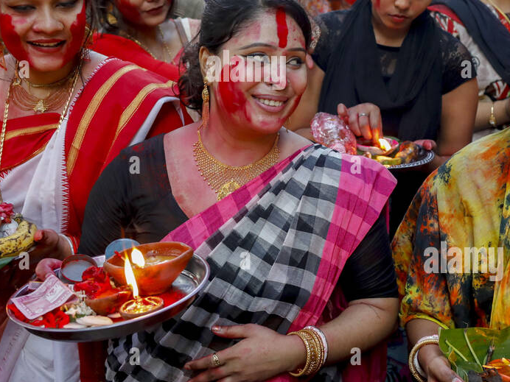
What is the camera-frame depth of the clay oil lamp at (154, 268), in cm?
208.6
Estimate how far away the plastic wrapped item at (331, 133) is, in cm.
320.1
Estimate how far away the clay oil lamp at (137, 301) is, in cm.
203.5
